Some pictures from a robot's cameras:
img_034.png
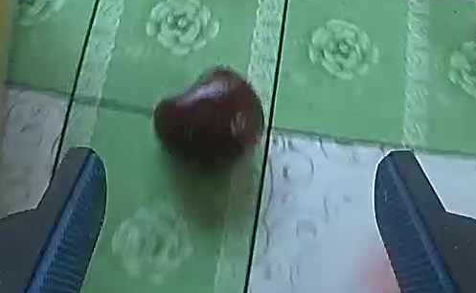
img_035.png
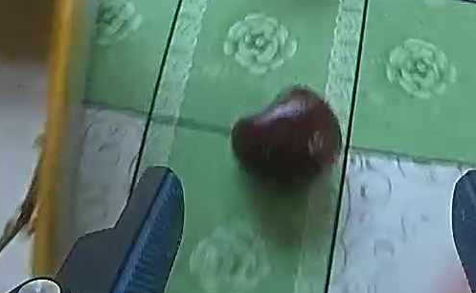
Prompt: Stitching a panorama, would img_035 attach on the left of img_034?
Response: yes

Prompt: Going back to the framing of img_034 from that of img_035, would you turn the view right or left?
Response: right

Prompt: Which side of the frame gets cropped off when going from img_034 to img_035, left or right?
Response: right

